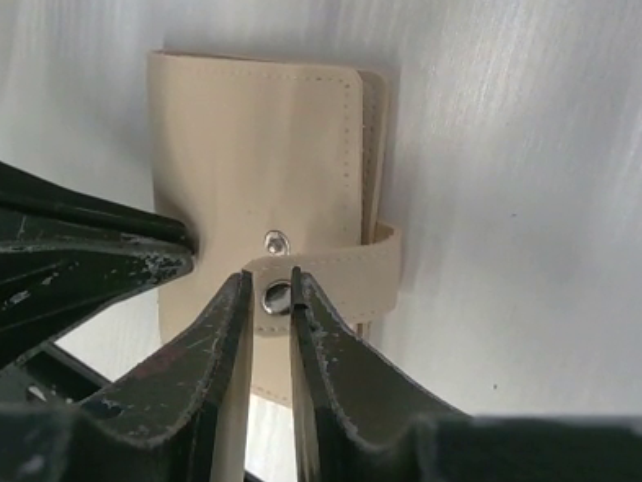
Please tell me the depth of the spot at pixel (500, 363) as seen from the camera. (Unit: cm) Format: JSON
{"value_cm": 17.7}
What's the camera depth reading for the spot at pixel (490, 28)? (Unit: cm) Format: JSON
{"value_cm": 15.1}
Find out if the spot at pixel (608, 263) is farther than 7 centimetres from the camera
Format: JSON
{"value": true}
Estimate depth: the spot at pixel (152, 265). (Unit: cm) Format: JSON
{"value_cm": 19.3}
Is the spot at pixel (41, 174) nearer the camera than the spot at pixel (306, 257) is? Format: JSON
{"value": false}
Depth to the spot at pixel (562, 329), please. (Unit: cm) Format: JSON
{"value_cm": 16.5}
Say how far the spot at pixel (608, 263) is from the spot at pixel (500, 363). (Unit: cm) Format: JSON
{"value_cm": 4.0}
